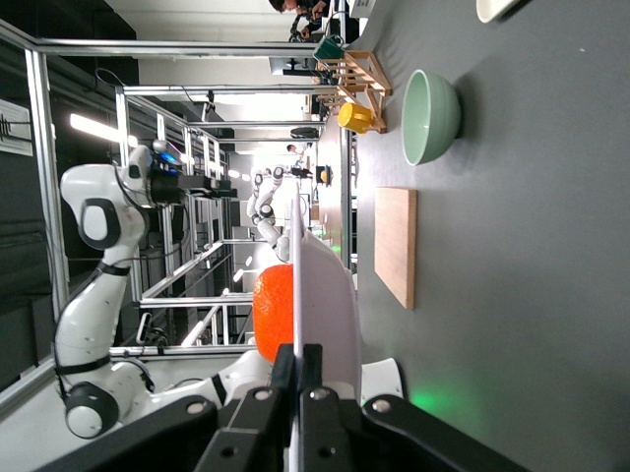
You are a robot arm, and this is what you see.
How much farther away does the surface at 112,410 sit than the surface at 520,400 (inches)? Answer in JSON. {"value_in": 14.1}
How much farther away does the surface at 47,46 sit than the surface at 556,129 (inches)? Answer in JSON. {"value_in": 39.2}
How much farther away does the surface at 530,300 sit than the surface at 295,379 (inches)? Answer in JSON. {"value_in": 8.7}
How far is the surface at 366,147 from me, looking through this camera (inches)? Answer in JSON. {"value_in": 48.9}
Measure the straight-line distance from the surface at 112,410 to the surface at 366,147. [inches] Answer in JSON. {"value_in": 38.8}
